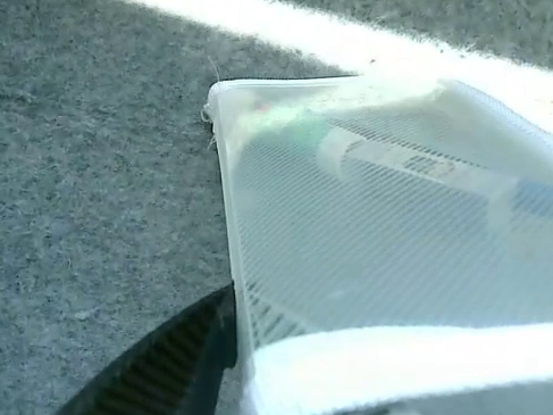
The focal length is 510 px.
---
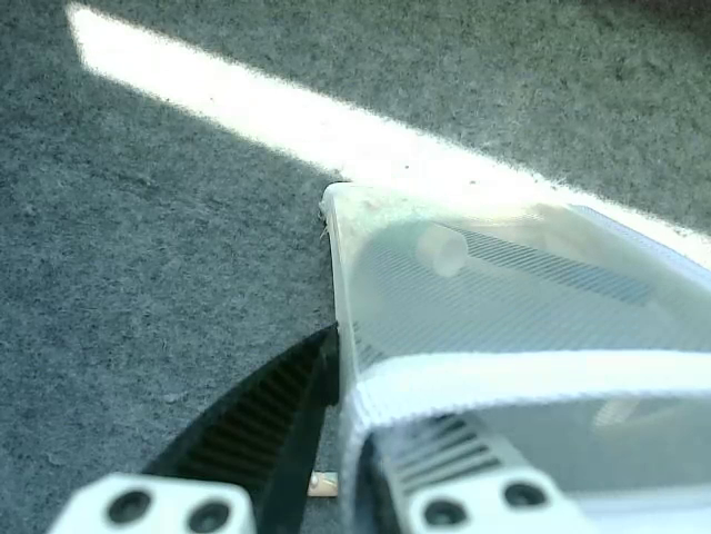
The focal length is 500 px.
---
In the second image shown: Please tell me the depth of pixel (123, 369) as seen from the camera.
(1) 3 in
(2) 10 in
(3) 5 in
2

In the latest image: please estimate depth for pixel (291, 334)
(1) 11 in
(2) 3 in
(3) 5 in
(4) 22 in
1

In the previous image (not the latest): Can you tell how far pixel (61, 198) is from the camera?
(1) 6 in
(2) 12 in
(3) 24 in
2

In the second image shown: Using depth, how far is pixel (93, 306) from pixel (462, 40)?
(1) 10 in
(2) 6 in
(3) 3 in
1

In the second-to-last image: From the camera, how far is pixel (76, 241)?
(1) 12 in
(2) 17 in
1

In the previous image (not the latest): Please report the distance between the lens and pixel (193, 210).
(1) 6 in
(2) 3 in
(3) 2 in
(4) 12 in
4

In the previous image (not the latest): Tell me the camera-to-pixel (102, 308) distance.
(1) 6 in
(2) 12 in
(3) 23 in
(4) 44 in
2

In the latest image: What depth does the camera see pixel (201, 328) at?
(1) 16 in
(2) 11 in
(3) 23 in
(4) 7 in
2

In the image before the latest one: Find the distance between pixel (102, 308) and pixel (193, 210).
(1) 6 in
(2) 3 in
2

